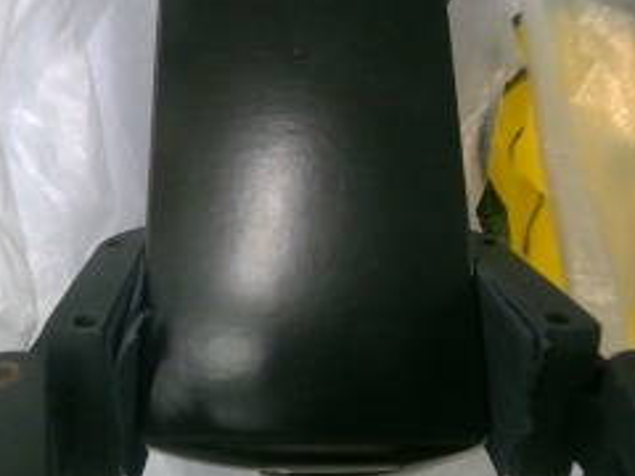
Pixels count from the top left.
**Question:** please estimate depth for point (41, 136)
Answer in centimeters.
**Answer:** 15.5 cm.

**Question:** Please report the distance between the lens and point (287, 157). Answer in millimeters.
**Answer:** 91 mm.

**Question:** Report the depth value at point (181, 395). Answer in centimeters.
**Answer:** 8.1 cm.

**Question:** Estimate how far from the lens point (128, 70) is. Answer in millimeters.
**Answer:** 165 mm.

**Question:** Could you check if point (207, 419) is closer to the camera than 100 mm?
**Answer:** Yes.

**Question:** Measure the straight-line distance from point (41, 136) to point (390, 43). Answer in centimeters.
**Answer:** 10.8 cm.

